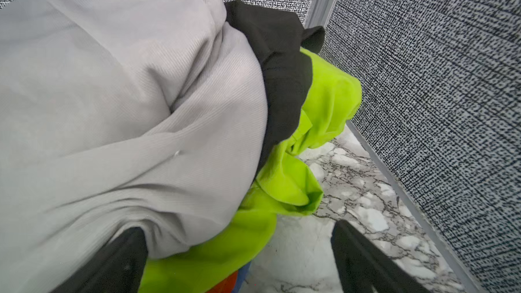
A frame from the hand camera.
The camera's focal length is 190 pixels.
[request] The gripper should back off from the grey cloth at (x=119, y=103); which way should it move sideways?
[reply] Right.
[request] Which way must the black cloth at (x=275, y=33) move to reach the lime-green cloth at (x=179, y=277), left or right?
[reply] Left.
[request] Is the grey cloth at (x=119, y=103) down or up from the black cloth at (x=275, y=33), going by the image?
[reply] Down.
